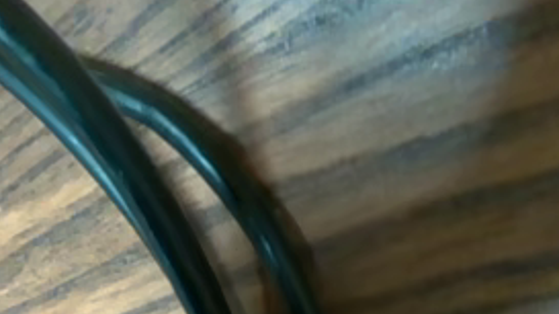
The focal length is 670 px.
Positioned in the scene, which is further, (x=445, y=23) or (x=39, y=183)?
(x=39, y=183)

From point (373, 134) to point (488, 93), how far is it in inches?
0.55

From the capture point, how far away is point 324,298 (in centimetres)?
9.1

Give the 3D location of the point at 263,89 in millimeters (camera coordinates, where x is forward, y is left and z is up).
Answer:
(82, 2, 8)

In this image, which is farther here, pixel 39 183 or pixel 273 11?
pixel 39 183

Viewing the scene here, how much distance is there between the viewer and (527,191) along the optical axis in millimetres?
77

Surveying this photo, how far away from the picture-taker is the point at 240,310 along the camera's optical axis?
95 millimetres

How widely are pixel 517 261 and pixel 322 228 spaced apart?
0.95 inches

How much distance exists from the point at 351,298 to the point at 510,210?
2.4cm

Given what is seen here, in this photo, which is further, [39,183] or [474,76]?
[39,183]

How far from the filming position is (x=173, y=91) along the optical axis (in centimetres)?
8.7

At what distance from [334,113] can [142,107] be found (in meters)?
0.026

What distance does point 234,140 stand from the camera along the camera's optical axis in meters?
0.086

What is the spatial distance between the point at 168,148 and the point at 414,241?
0.035m

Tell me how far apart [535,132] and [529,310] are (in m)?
0.023

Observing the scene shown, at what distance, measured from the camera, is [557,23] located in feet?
0.227

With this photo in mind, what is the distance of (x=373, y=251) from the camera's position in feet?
0.281

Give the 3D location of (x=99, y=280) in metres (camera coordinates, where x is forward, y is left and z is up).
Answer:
(0.103, 0.028, -0.019)

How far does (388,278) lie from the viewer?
0.284 feet

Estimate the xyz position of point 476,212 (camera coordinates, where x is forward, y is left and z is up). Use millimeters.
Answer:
(79, -23, -7)

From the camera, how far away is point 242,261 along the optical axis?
0.092 m
